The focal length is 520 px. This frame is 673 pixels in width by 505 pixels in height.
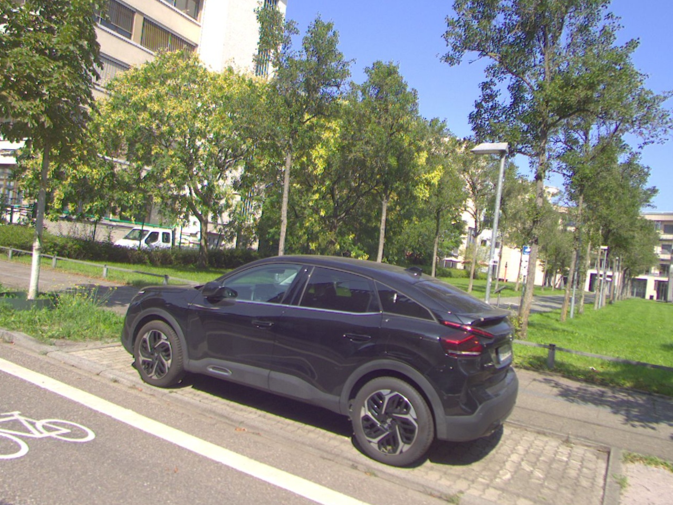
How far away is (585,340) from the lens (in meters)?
12.3

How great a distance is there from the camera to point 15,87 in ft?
24.8

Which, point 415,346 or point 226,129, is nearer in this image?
point 415,346

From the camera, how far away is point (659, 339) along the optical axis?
48.8 ft

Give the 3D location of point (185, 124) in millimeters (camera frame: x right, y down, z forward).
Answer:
(-4880, -3959, 16794)

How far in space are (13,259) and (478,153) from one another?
14513 mm

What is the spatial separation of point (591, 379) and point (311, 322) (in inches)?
212

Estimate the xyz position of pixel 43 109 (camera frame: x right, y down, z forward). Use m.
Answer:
(-4.24, -1.99, 7.49)

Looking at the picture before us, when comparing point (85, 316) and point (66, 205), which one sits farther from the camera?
point (66, 205)

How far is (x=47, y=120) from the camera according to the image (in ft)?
24.5

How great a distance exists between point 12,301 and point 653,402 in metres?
9.39

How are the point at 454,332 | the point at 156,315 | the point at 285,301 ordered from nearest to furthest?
1. the point at 454,332
2. the point at 285,301
3. the point at 156,315

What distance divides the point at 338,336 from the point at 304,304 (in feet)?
1.50

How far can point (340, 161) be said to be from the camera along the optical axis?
63.9 ft

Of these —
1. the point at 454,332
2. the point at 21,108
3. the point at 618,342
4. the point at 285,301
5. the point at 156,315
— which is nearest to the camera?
the point at 454,332

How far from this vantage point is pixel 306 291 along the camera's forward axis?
187 inches

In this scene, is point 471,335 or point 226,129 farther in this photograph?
point 226,129

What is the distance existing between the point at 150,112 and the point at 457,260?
200ft

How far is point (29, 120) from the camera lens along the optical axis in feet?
24.1

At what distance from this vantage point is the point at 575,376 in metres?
8.01

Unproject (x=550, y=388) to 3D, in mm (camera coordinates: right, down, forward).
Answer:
(2973, 1817, 7267)

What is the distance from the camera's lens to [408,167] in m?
20.5

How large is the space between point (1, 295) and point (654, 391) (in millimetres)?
11054
